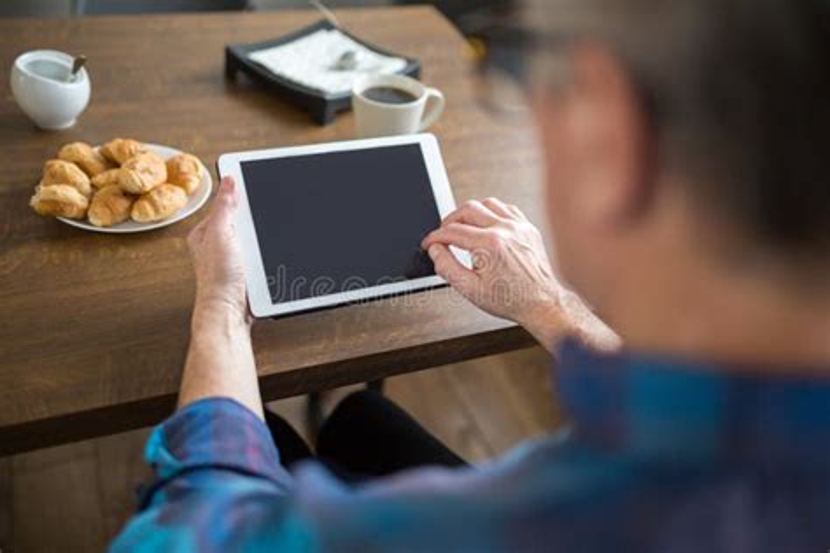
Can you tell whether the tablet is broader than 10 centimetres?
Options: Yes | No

Yes

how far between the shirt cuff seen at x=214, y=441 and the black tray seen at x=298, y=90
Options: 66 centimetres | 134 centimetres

66 centimetres

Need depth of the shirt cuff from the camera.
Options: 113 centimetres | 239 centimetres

113 centimetres

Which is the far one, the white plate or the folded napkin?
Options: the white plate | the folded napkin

the folded napkin

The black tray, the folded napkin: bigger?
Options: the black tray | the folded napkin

the black tray

